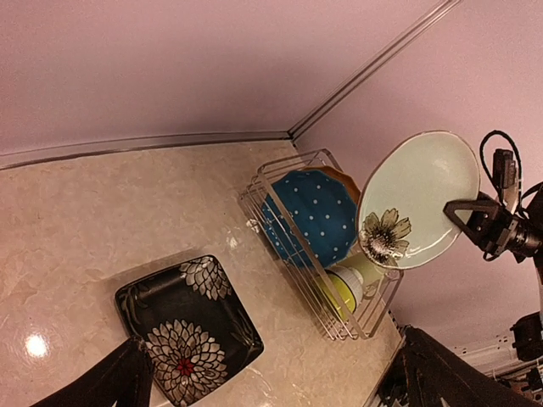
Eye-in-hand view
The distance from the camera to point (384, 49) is 0.721 m.
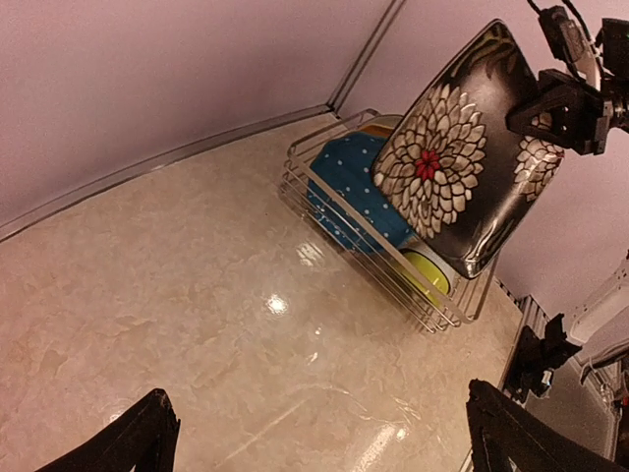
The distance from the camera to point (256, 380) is 0.414 m.
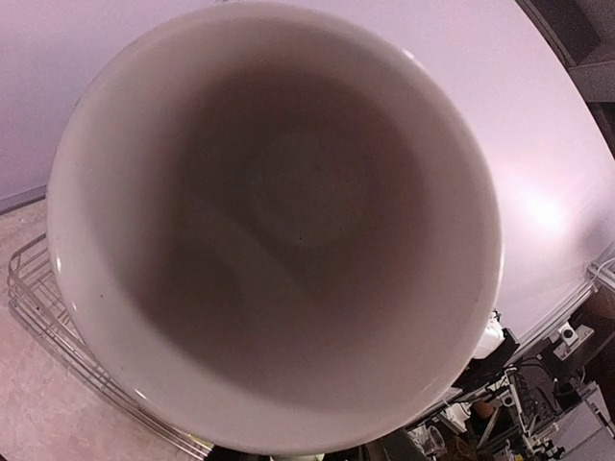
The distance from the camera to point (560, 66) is 0.508 m.
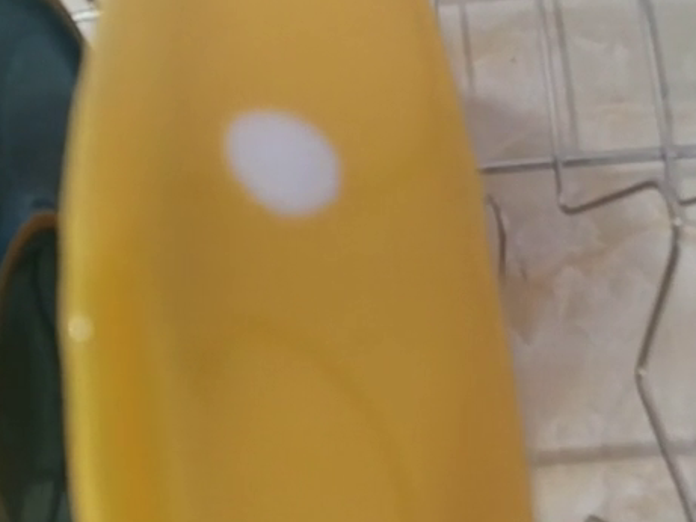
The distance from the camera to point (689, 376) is 0.224 m.
